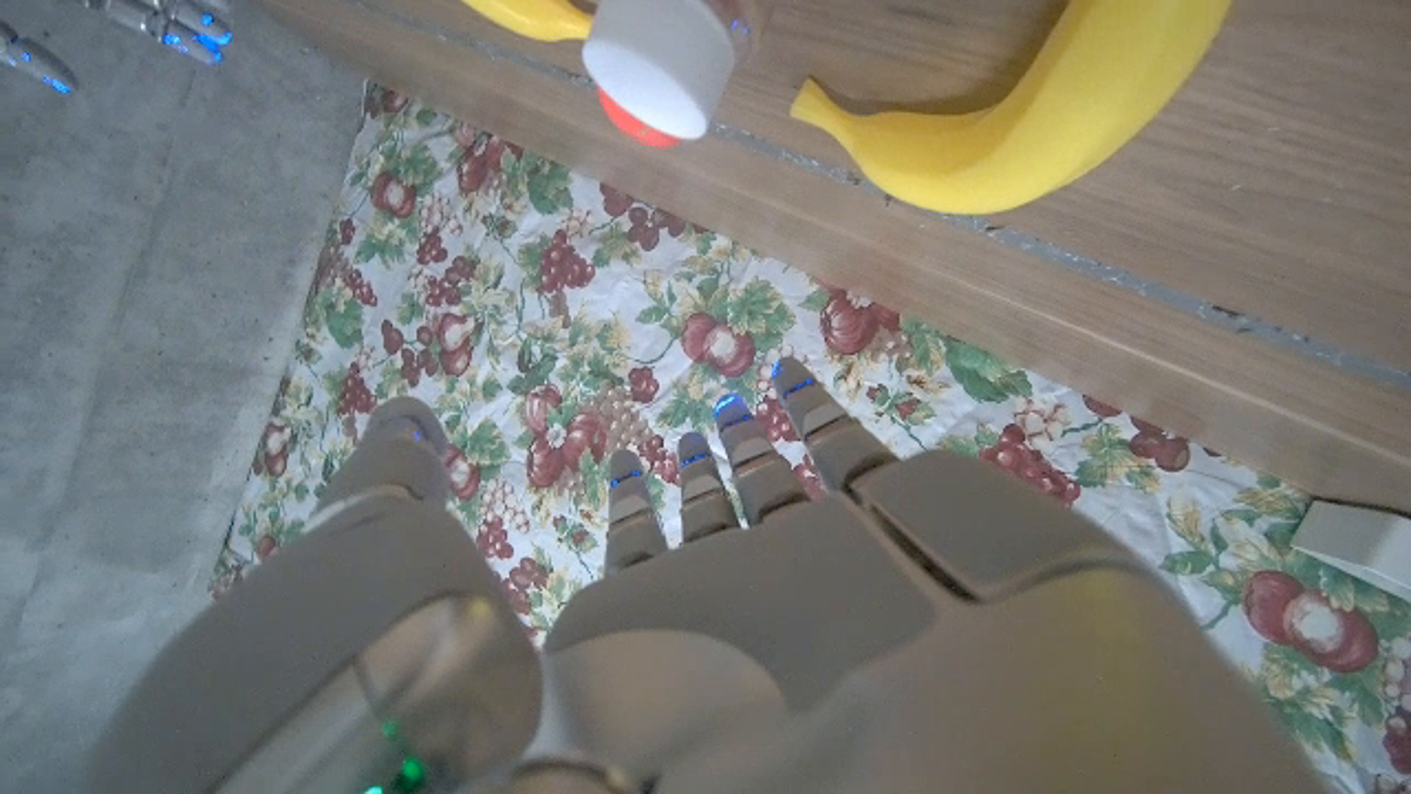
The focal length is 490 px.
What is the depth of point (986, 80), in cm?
18.1
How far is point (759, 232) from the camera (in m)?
0.508
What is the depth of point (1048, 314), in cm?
34.6
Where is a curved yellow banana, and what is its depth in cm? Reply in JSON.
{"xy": [973, 164], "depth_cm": 17.8}
